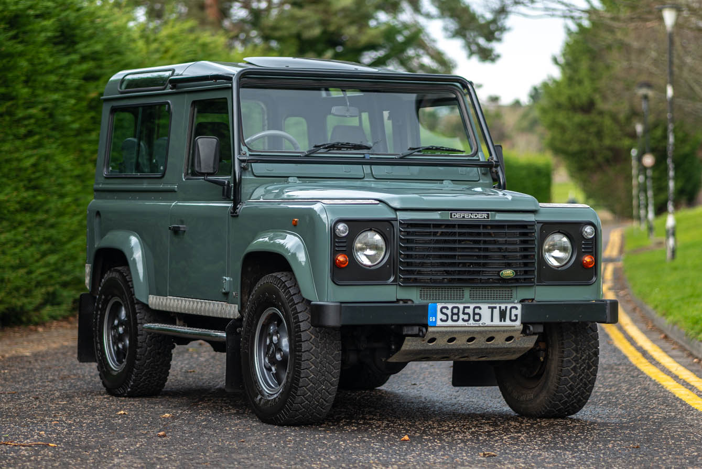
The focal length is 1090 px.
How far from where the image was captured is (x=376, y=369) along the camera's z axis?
688cm

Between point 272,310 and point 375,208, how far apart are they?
927mm

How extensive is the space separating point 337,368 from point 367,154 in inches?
67.9

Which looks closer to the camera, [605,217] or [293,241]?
[293,241]

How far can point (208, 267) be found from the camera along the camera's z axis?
24.0 feet

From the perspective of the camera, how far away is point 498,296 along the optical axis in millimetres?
6410

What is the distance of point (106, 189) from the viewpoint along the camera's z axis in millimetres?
8742

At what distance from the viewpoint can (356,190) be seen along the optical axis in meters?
6.73

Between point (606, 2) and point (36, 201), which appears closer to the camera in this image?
point (36, 201)

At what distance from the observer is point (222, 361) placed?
9.98m

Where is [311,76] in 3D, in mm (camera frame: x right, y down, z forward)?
(-272, -1076, 7410)

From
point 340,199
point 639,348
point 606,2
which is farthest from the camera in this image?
point 606,2

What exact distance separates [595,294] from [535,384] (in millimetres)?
761

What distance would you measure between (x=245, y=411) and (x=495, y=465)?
2.26 m

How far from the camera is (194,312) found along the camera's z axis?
7.46 m

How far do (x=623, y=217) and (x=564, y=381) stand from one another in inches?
2128

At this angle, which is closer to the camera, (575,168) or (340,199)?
(340,199)

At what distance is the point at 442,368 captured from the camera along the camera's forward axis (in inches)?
380

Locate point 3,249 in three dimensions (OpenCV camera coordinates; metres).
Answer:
(-3.73, 0.16, 11.66)

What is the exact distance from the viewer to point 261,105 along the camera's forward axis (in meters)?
7.28

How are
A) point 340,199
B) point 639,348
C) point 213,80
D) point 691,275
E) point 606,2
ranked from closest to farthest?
point 340,199, point 213,80, point 639,348, point 691,275, point 606,2

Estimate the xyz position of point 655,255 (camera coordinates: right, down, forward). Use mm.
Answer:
(6733, 470, 24031)

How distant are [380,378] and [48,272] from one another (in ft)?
18.5
